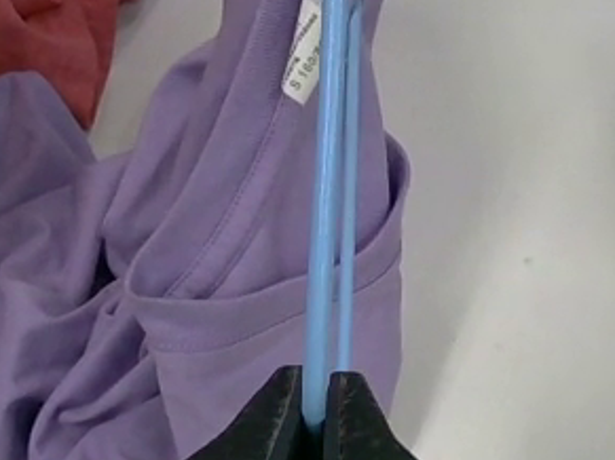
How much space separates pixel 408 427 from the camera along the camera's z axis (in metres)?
0.377

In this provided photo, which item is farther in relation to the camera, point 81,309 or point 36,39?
point 36,39

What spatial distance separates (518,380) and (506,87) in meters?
0.186

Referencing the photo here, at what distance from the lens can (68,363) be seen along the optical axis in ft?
1.047

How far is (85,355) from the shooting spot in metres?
0.313

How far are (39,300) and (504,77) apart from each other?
30.0 centimetres

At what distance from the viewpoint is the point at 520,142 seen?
475 millimetres

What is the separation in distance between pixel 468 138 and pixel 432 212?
0.186ft

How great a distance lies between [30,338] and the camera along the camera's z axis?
0.336 meters

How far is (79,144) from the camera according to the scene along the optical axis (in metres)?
0.417

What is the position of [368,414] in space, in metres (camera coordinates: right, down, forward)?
(0.009, 0.026, 0.113)

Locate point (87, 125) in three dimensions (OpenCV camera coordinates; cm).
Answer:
(-11.3, -5.3, 43.8)

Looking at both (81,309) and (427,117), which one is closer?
(81,309)

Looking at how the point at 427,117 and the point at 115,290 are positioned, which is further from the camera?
the point at 427,117

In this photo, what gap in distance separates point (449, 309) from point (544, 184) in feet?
0.333

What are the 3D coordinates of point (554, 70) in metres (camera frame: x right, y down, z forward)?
(0.151, -0.097, 0.507)

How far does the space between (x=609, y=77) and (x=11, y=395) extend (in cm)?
38.9

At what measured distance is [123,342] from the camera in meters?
0.319

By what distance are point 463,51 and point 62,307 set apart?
28.9cm

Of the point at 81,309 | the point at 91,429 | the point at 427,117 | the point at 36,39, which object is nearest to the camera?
the point at 91,429

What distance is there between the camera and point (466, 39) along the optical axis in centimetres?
51.1

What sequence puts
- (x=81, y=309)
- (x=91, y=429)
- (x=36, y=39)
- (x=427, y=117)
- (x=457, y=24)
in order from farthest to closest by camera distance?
(x=457, y=24) > (x=427, y=117) > (x=36, y=39) > (x=81, y=309) > (x=91, y=429)

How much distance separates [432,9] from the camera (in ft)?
1.707
